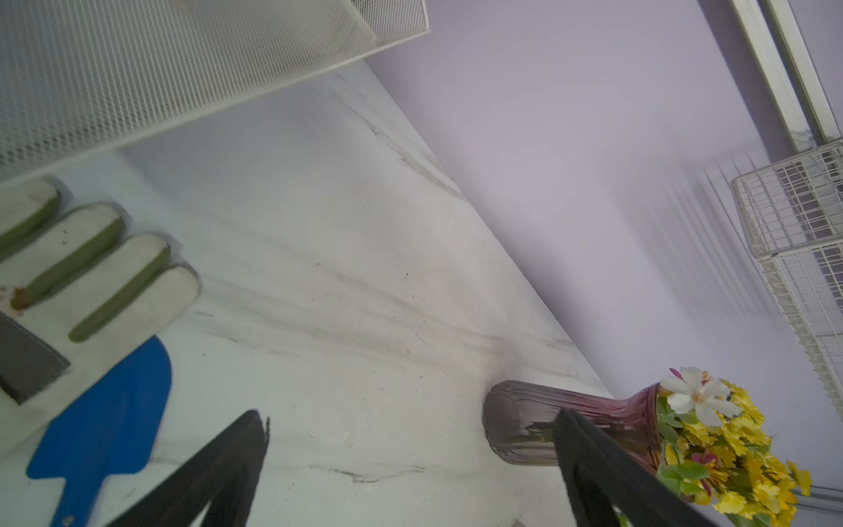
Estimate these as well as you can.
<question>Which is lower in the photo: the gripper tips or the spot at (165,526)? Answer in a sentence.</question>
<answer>The spot at (165,526) is lower in the photo.</answer>
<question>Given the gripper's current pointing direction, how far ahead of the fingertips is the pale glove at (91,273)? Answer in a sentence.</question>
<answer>The pale glove at (91,273) lies ahead of the gripper tips, along the gripper axis, by 14.1 centimetres.</answer>
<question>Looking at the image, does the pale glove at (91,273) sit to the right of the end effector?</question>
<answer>no</answer>
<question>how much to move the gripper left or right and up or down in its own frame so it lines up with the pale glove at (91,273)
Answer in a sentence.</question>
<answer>The alignment correction needed for the pale glove at (91,273) in the tool frame is 25.5 centimetres to the left and 2.6 centimetres down.</answer>
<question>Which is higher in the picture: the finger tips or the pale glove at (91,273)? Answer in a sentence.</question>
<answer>The pale glove at (91,273) is higher in the picture.</answer>
